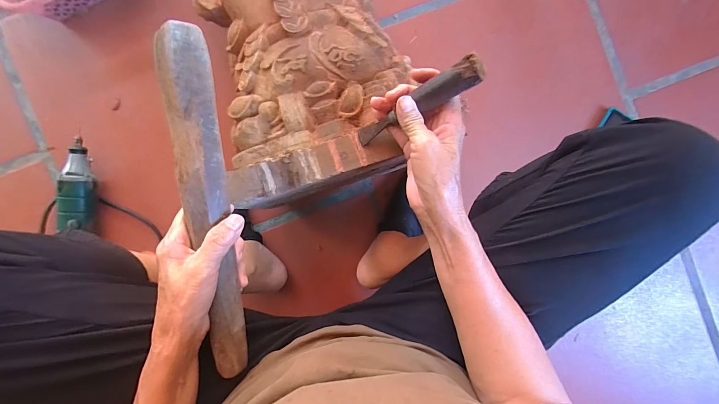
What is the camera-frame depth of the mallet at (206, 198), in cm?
30.3
